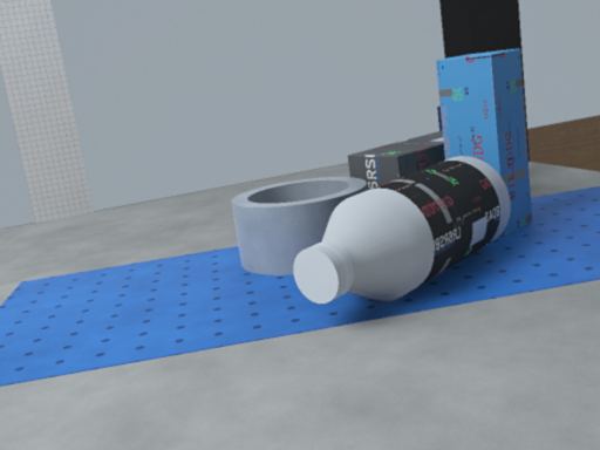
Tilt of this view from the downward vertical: 77°
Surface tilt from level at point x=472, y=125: 90°
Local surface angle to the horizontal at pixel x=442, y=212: 64°
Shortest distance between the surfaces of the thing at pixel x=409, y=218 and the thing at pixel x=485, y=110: 0.027 m
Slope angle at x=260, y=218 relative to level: 90°
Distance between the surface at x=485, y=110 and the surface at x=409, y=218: 0.145 m
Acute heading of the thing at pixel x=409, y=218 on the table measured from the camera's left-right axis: 50°
